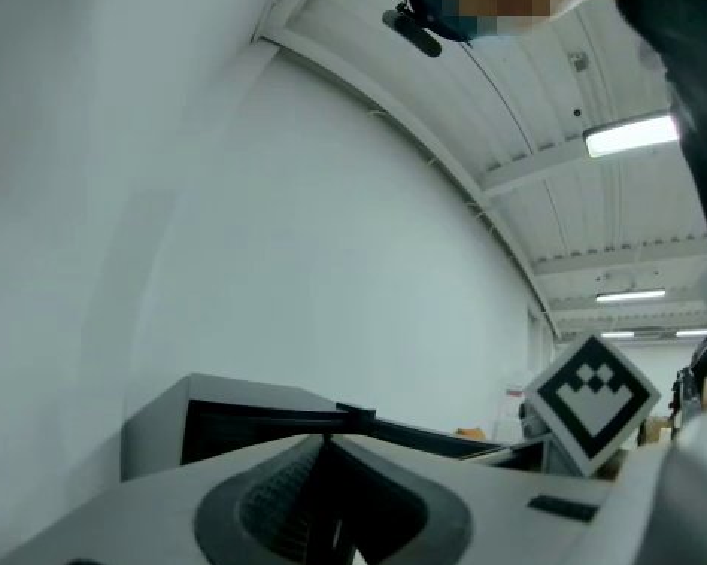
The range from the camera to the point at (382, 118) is 157 cm.
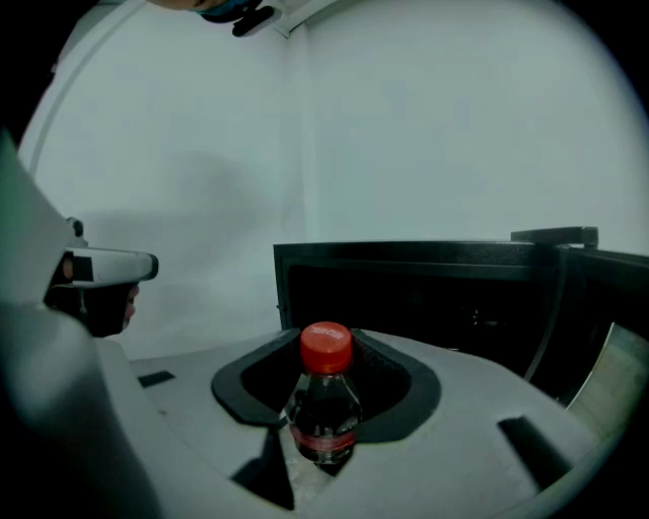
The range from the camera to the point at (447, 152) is 34 cm.
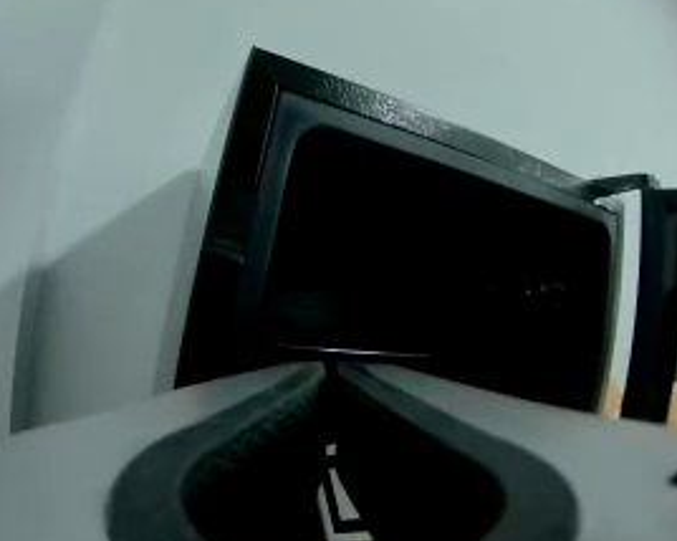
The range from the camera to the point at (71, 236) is 41 cm.
